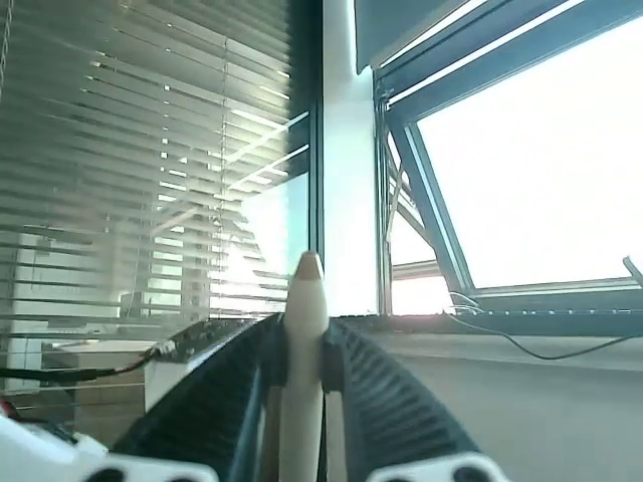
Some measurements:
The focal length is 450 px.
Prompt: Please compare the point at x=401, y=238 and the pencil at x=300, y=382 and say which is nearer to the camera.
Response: the pencil at x=300, y=382

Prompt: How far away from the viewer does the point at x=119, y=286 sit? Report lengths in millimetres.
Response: 641 mm

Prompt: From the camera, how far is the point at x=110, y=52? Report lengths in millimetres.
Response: 683 mm

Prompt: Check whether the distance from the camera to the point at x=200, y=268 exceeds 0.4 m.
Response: yes

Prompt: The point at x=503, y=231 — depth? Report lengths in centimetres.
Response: 81.6 cm

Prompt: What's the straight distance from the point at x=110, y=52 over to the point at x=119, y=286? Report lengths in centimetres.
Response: 35.2 cm

